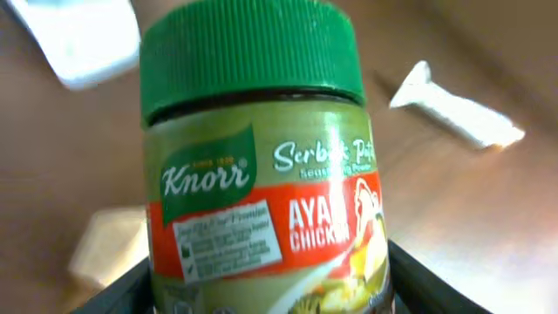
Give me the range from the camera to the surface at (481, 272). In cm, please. roughly 34.2 centimetres
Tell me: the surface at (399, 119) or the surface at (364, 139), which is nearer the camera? the surface at (364, 139)
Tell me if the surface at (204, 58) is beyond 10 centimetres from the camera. no
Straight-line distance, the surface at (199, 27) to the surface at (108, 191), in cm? roughly 24.0 centimetres
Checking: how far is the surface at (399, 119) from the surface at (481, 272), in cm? roughly 22.9 centimetres
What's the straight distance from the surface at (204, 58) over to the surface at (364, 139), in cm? roughly 4.3 centimetres
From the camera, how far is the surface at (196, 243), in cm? roughly 5.9 centimetres
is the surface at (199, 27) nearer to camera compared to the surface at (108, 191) yes
